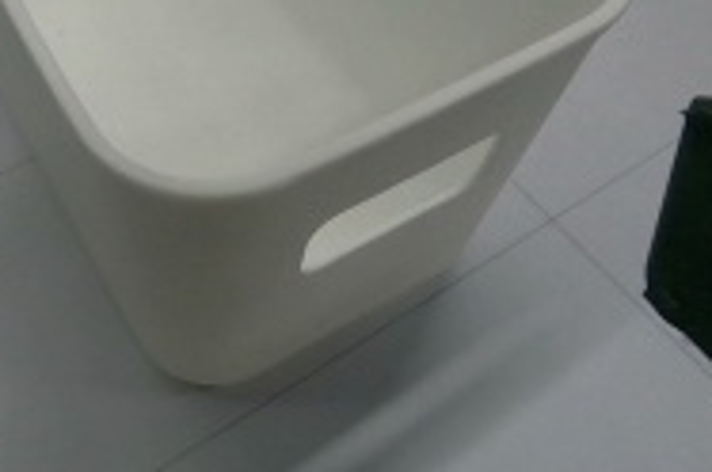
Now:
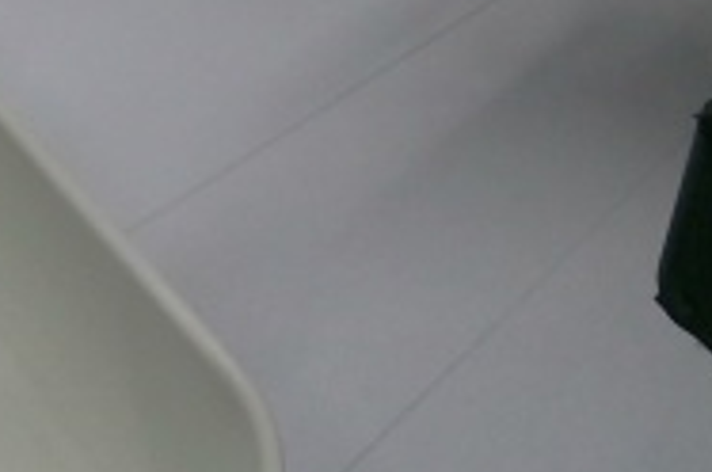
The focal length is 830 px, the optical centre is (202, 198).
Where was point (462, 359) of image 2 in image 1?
out of view
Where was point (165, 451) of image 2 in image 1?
[491, 60]
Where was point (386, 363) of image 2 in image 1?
[676, 94]
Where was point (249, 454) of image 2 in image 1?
out of view
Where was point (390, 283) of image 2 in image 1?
[680, 29]
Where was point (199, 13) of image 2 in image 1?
out of view
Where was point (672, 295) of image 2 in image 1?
on the gripper
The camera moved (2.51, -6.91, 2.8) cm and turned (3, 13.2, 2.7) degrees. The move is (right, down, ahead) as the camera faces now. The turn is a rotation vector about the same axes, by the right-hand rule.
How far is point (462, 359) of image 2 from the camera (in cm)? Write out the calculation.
Match in image 1: out of view, so can't triangulate
Depth ≈ 24.1 cm
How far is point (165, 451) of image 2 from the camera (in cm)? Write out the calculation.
Match in image 1: (491, 60)
Lens distortion: small
Corrected for the turn = (491, 60) rotated by (-3, -13.2, -2.7) degrees = (283, 102)
Shift in y = 102 - 451 = -349 px
Pixels from centre = 102 - 198 = -96 px
Depth = (focal length × move down - pixels from centre × move ahead) / shift = (830 × (-6.91) - (-96) × 2.8) / (-349) = (-5735.3 - (-268.8)) / (-349) = -5466.5 / (-349) = 15.7 cm
